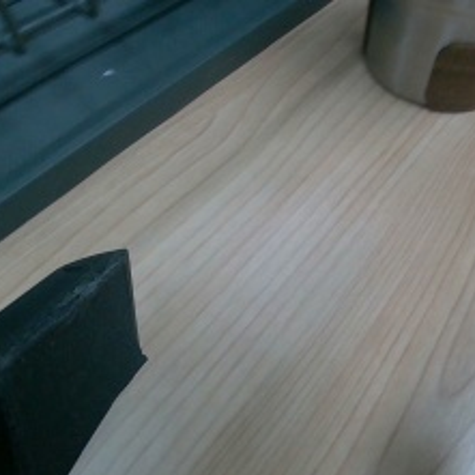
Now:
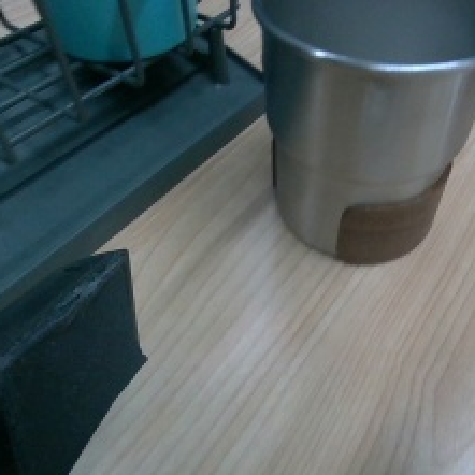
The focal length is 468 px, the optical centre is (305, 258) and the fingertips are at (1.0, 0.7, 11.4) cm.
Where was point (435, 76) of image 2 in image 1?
out of view
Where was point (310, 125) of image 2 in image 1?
out of view
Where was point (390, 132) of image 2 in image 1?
out of view
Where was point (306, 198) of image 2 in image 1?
[403, 40]
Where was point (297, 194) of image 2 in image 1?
[394, 38]
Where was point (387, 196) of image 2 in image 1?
out of view
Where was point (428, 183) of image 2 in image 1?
out of view
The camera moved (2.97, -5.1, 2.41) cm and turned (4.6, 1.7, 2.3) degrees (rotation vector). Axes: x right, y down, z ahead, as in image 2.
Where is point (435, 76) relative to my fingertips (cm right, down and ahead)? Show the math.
In image 1: out of view, so can't triangulate
Estimated depth ≈ 11.7 cm
Right of the camera = (x − centre x) × depth / focal length = (435 − 305) × 11.7 / 468 = 3.2 cm
Down from the camera = (y − centre y) × depth / focal length = (76 − 258) × 11.7 / 468 = -4.5 cm
Offset = (right, down, depth) − fingertips = (3.2, -4.5, 11.7) − (1.0, 0.7, 11.4) = (2.2, -5.2, 0.3) cm
If I closed now, would that point be between the fingertips? no
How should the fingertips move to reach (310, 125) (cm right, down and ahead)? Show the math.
In image 1: out of view, so can't triangulate
Estimated depth ≈ 13.8 cm
Right of the camera = (x − centre x) × depth / focal length = (310 − 305) × 13.8 / 468 = 0.1 cm
Down from the camera = (y − centre y) × depth / focal length = (125 − 258) × 13.8 / 468 = -3.9 cm
Offset = (right, down, depth) − fingertips = (0.1, -3.9, 13.8) − (1.0, 0.7, 11.4) = (-0.9, -4.6, 2.4) cm
If I closed now, would that point be between the fingertips? no
